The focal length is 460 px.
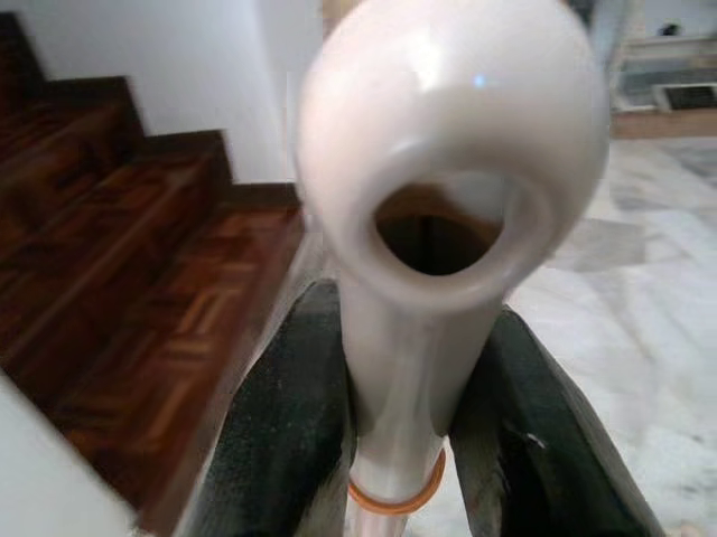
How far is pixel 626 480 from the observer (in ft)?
0.202

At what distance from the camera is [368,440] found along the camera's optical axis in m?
0.080

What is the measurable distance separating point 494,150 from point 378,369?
33 millimetres

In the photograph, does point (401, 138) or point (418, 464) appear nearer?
point (401, 138)

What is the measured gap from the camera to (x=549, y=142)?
0.188 ft

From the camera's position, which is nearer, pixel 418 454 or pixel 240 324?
pixel 418 454

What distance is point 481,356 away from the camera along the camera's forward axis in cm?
7.5

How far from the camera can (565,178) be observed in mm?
61

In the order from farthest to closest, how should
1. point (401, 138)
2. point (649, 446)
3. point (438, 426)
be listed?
point (649, 446), point (438, 426), point (401, 138)

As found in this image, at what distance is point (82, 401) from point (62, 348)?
10.0 cm

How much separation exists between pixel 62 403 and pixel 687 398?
1.142 metres

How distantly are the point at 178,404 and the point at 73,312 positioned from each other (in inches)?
10.06

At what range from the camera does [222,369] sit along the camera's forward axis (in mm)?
842

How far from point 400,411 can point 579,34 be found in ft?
0.195

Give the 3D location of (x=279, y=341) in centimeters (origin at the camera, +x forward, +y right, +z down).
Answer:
(7.2, -1.3, 1.2)

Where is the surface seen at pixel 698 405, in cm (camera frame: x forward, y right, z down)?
(84.3, 62.8, 26.2)

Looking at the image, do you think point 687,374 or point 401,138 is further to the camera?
point 687,374

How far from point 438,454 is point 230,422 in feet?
0.163

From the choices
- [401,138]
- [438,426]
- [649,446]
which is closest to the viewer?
[401,138]

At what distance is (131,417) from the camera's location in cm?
78.0

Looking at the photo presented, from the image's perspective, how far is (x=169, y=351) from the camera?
864mm

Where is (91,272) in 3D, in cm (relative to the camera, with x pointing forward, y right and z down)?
(86.4, -51.2, 1.4)

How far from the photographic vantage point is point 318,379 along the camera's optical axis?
62mm
